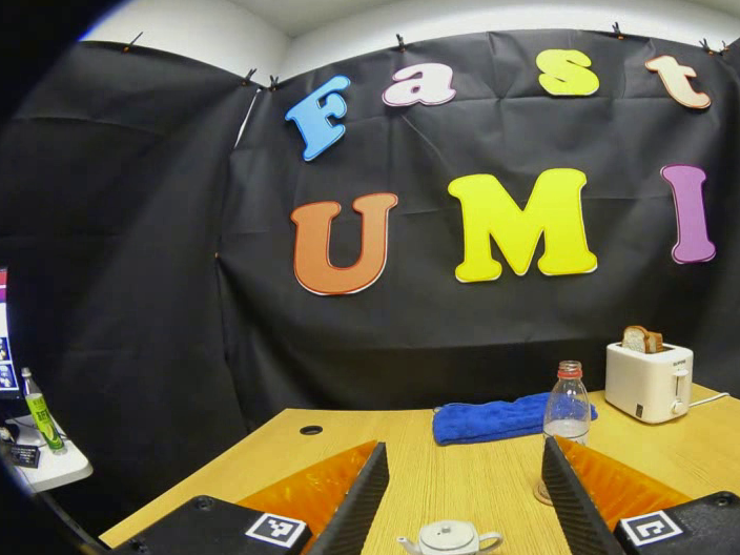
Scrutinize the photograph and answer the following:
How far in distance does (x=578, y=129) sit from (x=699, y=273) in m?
0.542

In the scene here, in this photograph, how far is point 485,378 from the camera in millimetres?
699

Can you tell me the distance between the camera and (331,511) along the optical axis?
8.5 centimetres

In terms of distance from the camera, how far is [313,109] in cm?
105.6

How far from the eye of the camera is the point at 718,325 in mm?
485

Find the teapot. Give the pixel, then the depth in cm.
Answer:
(449,546), 19.0 cm

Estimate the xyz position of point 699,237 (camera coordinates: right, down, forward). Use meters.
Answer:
(0.769, -0.143, 0.514)

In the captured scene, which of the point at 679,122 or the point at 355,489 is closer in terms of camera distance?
the point at 355,489

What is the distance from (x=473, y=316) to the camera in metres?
0.719

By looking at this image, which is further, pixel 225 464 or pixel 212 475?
pixel 225 464

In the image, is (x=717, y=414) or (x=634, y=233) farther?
(x=634, y=233)

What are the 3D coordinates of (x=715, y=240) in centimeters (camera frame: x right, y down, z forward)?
(82.5, -14.0, 49.6)

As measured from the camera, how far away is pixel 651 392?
399 millimetres

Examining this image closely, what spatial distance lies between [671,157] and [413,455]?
1029 millimetres

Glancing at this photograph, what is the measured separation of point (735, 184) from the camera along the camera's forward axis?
0.465m

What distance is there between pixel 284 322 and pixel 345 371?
222mm

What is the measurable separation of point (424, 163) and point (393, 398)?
69.0 centimetres

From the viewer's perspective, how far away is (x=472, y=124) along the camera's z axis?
804 mm
